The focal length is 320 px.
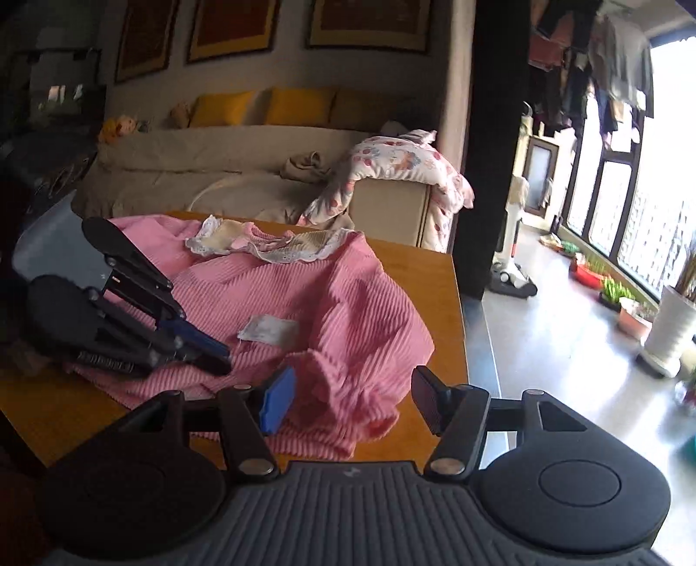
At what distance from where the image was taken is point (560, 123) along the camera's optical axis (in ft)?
6.347

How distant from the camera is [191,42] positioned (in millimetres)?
1515

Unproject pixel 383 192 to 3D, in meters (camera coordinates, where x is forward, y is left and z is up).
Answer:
(0.916, -0.093, 0.302)

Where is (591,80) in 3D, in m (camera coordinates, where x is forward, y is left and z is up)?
(1.543, -1.837, 1.650)

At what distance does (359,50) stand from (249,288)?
5.732ft

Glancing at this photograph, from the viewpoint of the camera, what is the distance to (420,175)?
859 mm

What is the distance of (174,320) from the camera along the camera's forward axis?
0.192 m

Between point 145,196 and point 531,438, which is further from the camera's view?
point 145,196

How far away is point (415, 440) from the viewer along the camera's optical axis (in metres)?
0.200

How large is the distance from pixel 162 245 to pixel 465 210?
1.292m

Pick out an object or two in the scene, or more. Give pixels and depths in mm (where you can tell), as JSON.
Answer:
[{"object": "sweater", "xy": [313, 305]}, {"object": "wooden table", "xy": [435, 279], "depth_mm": 443}]

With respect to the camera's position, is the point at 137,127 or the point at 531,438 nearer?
the point at 531,438

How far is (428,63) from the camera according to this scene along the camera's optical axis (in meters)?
1.370

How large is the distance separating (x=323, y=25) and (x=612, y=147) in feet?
8.845

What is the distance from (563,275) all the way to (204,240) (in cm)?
263.7

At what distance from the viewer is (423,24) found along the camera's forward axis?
1.262 metres

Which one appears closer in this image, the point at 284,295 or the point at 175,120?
the point at 284,295

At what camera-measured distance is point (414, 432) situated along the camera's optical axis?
0.206 metres
